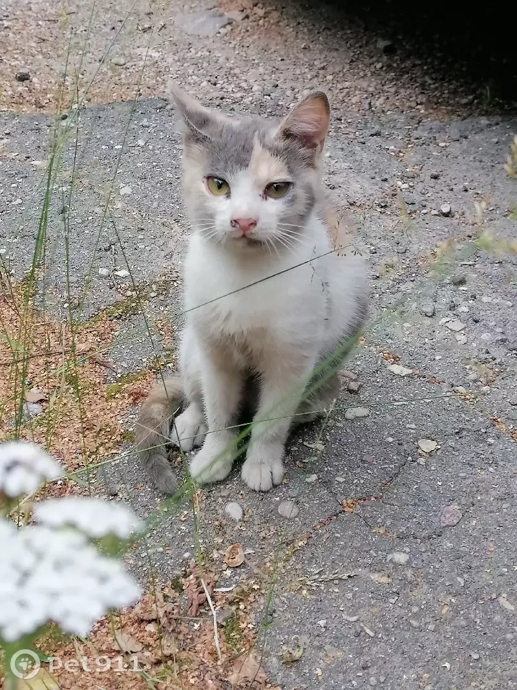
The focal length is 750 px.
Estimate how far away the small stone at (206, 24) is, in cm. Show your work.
Endpoints: (178, 27), (230, 19)
Real size ≈ 7.8 cm
Size in the image = √((230 − 178)² + (27 − 19)²) = 53 px
Depth = focal length × real size ÷ size in the image = 750 × 7.8 ÷ 53 = 110.4 cm
